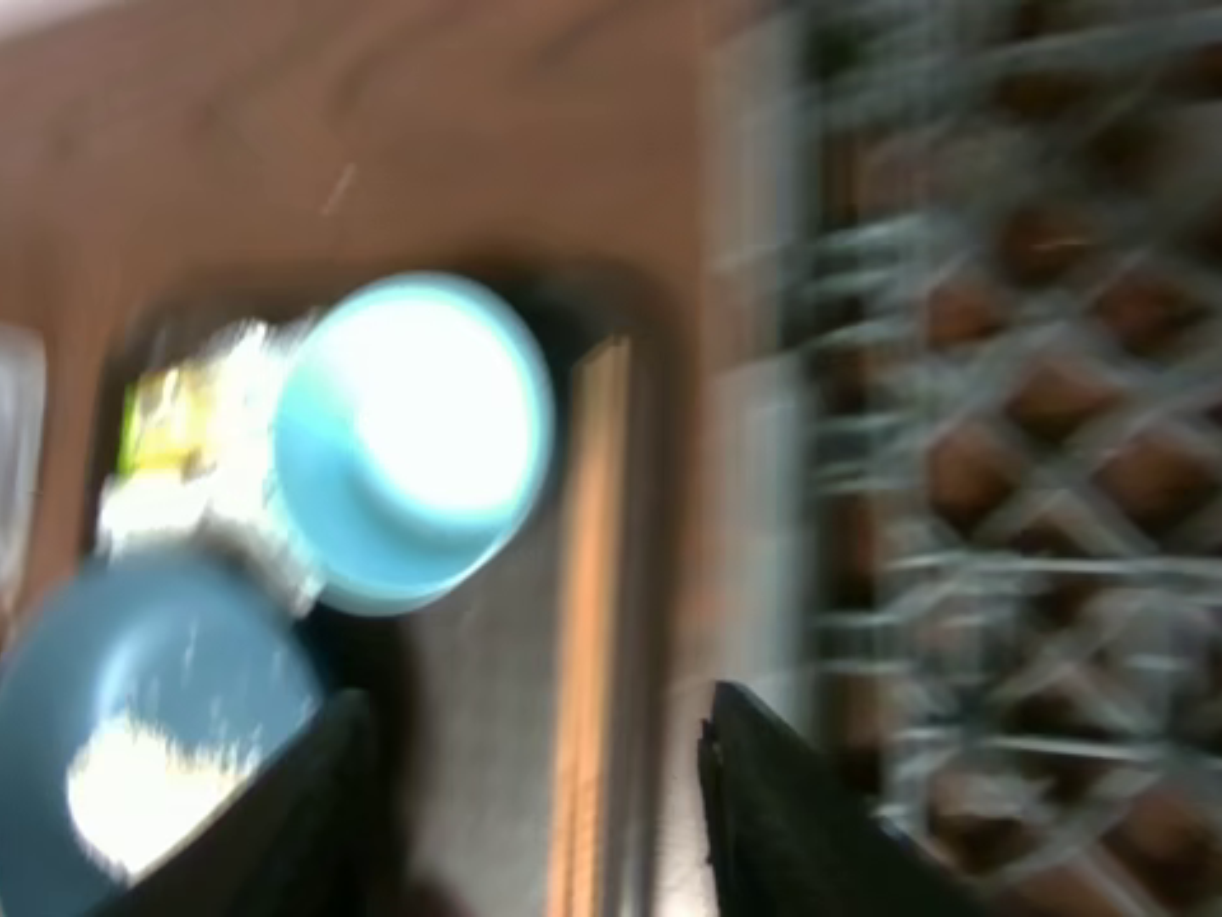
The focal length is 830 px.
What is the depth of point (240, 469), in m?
0.370
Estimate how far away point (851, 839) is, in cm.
6.0
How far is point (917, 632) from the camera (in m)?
0.271
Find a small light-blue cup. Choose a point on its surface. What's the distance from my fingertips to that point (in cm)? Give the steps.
Where the fingertips would meet: at (523, 758), depth: about 9.5 cm
Small light-blue cup: at (416, 403), depth: about 35.7 cm
Ahead = object depth - fingertip depth = 35.7 - 9.5 = 26.2 cm
Right of the fingertips: about -4.6 cm
Down from the fingertips: about -5.7 cm
Total distance = sqrt(ahead^2 + right^2 + down^2) = sqrt(26.2^2 + (-4.6)^2 + (-5.7)^2) = 27.2 cm
